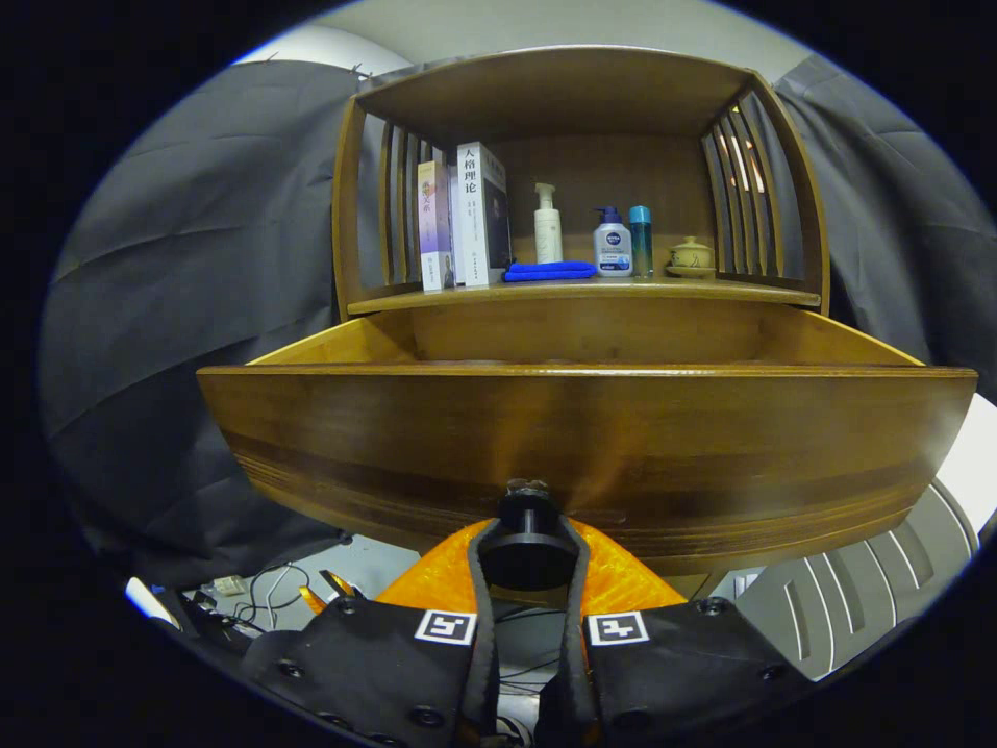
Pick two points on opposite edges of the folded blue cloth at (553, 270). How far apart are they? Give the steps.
True size ≈ 13.4 cm
Opposite edges: (505, 273), (596, 269)
Size in pixels = √((596 − 505)² + (273 − 269)²) = 91 px
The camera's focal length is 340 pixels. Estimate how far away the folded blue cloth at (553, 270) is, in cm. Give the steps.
Depth = focal length × true size / size in pixels = 340 × 13.4 / 91 = 50.1 cm
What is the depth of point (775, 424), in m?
0.11
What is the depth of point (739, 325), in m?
0.36
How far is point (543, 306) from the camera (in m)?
0.40
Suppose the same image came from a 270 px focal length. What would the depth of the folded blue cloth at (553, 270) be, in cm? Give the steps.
Depth = focal length × true size / size in pixels = 270 × 13.4 / 91 = 39.8 cm
